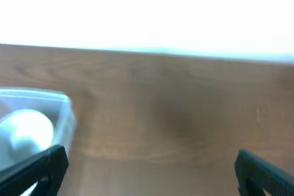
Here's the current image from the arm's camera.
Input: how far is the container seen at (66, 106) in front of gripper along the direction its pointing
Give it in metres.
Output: The container seen at (66, 106) is 0.254 metres ahead.
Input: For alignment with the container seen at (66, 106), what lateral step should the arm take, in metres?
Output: 0.174 metres left.
